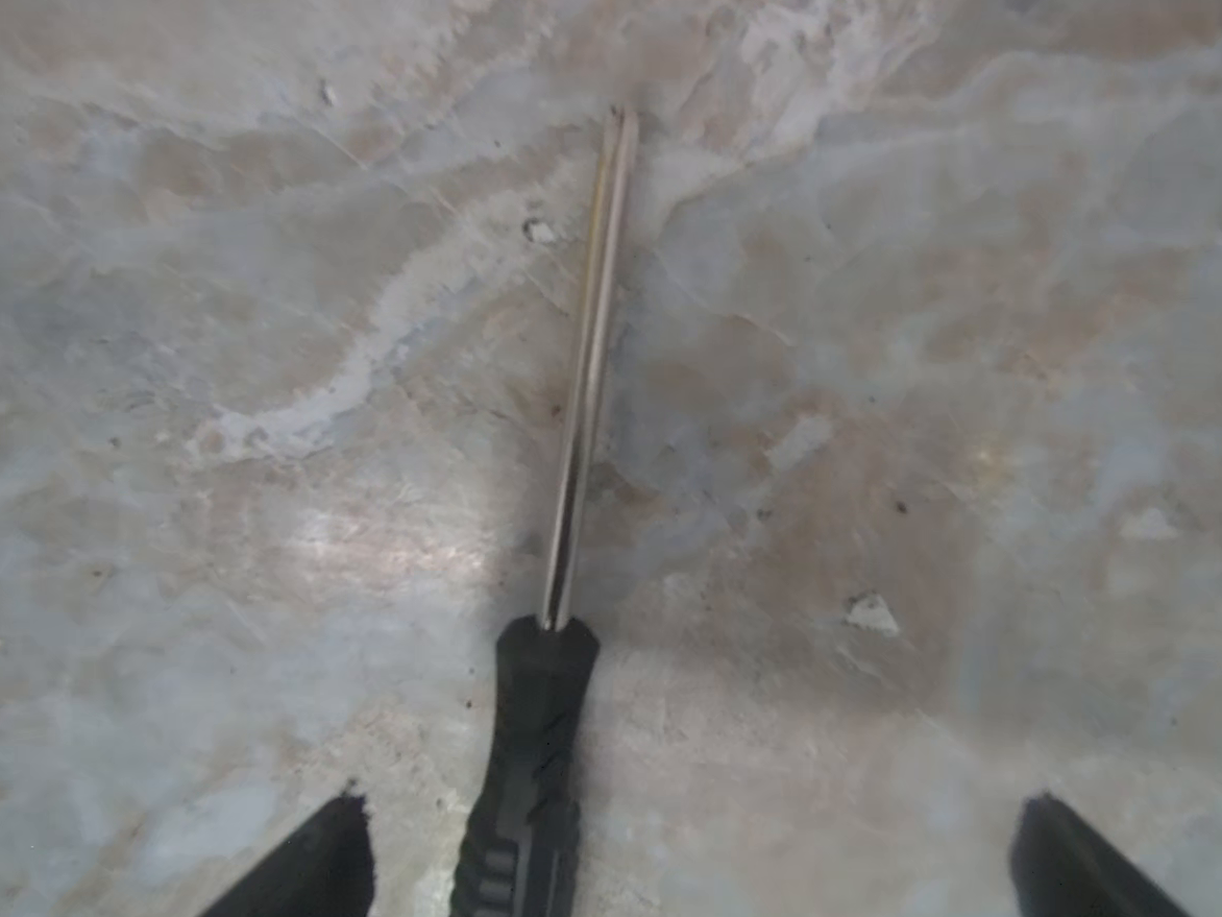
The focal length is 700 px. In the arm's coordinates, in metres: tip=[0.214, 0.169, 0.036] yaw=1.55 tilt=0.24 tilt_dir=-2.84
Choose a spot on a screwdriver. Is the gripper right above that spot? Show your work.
Screwdriver: at (542, 678)
Where the gripper would land: (705, 711)
Gap right in the image ≈ -0.024 m
Gap up in the image ≈ 0.012 m
Image right, in the arm's axes = (cos(yaw), sin(yaw)) = (cos(1.55), sin(1.55)) = (0.021, 1.000)
Image up, in the arm's axes = (-sin(yaw), cos(yaw)) = (-1.000, 0.021)
Move = gap right · image right + gap up · image up = -0.024 · (0.021, 1.000) + 0.012 · (-1.000, 0.021) = (-0.013, -0.024) m
New position = tip + move = (0.214, 0.169) + (-0.013, -0.024) = (0.201, 0.145) m
Length of the move = √((-0.013)² + (-0.024)²) = 0.027 m
Lined up (within 0.02 m)? 0.027 ≥ 0.02, so no
